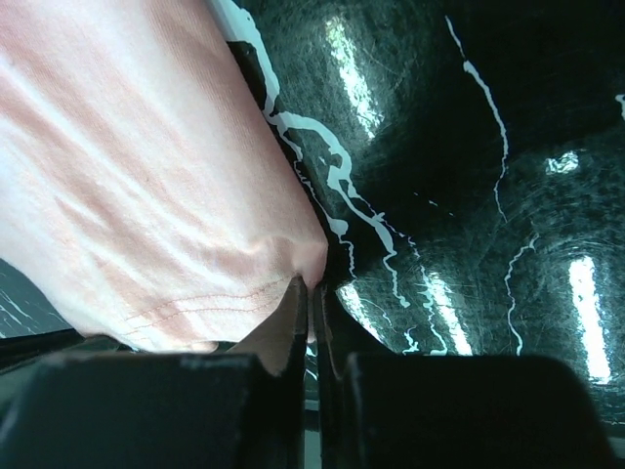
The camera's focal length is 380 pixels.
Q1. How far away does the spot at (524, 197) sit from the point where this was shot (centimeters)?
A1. about 9.9 centimeters

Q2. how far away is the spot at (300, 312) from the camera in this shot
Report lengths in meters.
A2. about 0.107 meters

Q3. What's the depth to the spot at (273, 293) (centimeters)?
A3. about 15.1 centimeters

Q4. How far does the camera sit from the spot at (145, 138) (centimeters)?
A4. about 13.0 centimeters

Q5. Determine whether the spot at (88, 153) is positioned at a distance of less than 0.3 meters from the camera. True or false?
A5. true

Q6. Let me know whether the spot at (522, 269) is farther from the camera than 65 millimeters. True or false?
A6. true

